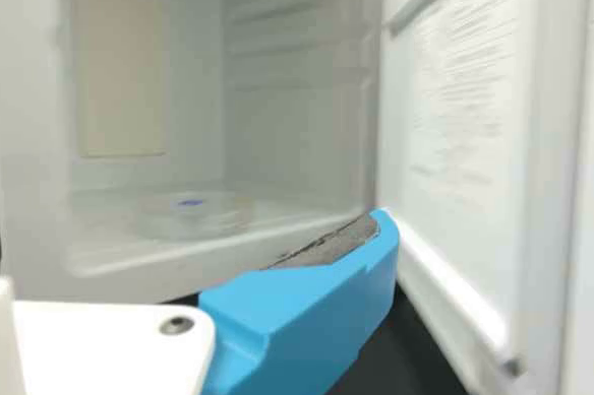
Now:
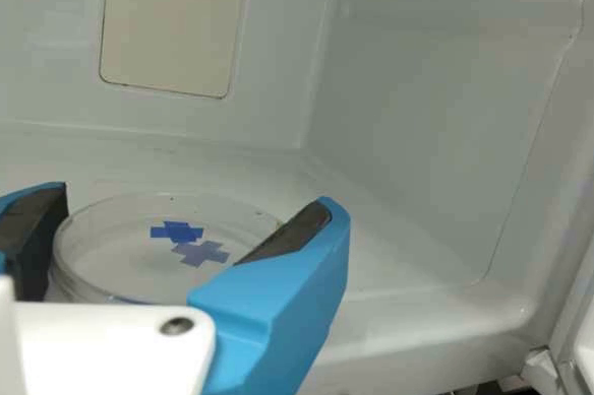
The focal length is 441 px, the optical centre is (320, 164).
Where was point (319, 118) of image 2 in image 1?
[231, 157]
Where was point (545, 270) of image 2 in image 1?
[361, 187]
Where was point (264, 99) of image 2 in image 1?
[192, 152]
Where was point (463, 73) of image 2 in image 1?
[307, 108]
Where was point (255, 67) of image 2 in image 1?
[182, 132]
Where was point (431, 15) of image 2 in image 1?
[284, 82]
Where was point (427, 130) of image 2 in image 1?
[297, 142]
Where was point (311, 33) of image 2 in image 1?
[214, 105]
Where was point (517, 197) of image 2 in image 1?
[343, 159]
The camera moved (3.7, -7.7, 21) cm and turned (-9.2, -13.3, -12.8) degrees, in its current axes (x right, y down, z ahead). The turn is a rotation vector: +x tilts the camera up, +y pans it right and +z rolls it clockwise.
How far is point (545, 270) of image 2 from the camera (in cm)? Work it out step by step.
Same point in image 1: (361, 187)
Lens distortion: small
With the camera's turn undone = (361, 187) rotated by (9.2, 13.3, 12.8) degrees = (470, 137)
Shift in y = 137 - 270 = -133 px
Pixels from centre = 137 - 164 = -27 px
Depth = (focal length * move down - pixels from centre * move ahead) / shift = (441 * (-7.7) - (-27) * 21) / (-133) = (-3395.7 - (-567)) / (-133) = -2828.7 / (-133) = 21.3 cm
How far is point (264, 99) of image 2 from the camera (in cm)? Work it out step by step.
Same point in image 1: (192, 152)
Lens distortion: small
With the camera's turn undone = (192, 152) rotated by (9.2, 13.3, 12.8) degrees = (309, 66)
Shift in x = 309 - 264 = 45 px
Pixels from centre = 309 - 320 = -11 px
Depth = (focal length * move right - pixels from centre * move ahead) / shift = (441 * 3.7 - (-11) * 21) / 45 = (1631.7 - (-231)) / 45 = 1862.7 / 45 = 41.4 cm
